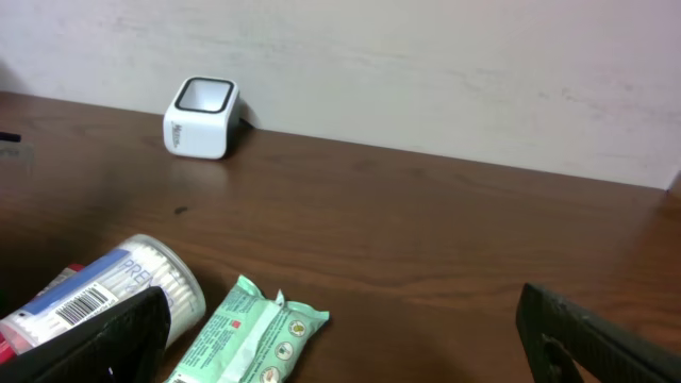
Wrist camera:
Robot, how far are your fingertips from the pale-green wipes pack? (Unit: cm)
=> 16.4
